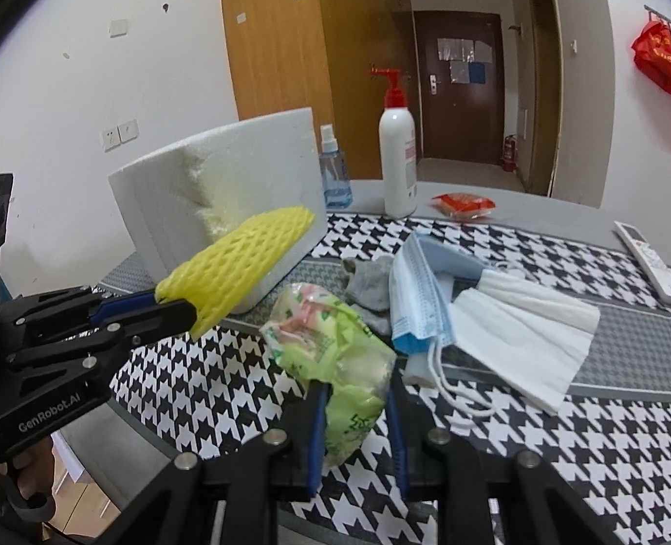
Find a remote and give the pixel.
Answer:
[648,263]

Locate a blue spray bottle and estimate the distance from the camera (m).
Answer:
(334,176), 0.429 m

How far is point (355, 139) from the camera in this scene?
5.235 ft

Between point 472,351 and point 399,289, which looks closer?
point 472,351

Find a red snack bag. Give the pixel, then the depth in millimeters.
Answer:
(462,203), 361 millimeters

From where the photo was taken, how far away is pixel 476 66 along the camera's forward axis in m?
2.611

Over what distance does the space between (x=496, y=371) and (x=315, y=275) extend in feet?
0.644

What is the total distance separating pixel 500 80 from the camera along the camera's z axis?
8.430ft

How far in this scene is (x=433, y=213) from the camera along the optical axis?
39.2 centimetres

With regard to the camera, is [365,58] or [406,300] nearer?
[406,300]

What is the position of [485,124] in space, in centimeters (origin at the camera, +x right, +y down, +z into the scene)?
(176.5, -186.3, 298.5)

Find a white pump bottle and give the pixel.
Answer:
(397, 162)

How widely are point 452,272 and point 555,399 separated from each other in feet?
0.450

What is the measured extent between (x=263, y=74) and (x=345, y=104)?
0.476 m

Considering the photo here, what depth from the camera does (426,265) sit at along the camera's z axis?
0.199m

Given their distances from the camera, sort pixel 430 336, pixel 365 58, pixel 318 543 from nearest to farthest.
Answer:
pixel 318 543 → pixel 430 336 → pixel 365 58

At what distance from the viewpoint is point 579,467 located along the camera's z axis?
101 mm

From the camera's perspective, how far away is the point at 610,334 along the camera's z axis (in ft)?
0.568

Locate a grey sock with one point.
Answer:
(369, 288)

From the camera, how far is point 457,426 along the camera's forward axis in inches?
5.92

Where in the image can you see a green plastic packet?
(341, 352)

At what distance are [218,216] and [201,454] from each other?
0.564 feet

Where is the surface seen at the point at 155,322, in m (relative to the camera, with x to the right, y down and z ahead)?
(-0.091, 0.023, 0.129)
